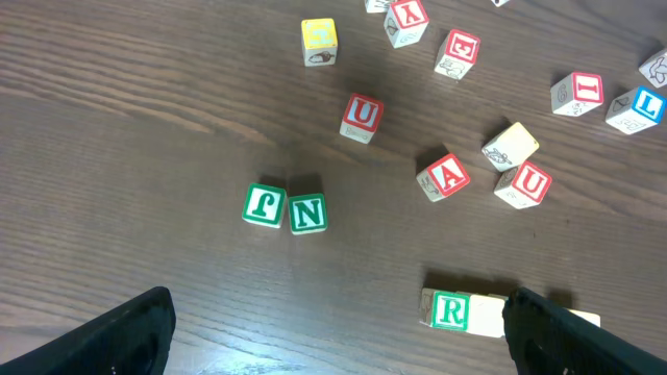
Question: Can you tell me if the yellow-topped cube located at (x=318, y=41) is right or left of the green-edged cube located at (x=445, y=305) in this shot?
A) left B) right
Answer: A)

Question: To get the green-faced cube located at (x=265, y=199) over to the green-edged cube located at (x=445, y=305), would it have to go right or left in the image?
A) left B) right
Answer: B)

Question: In the image, to move the green-edged cube located at (x=445, y=305) to the yellow-topped cube located at (x=318, y=41), is the direction down or up?
A) down B) up
Answer: B)

Question: Moving the green-faced cube located at (x=265, y=199) toward the green-edged cube located at (x=445, y=305): up or down, as seen in the picture?
A) down B) up
Answer: A)

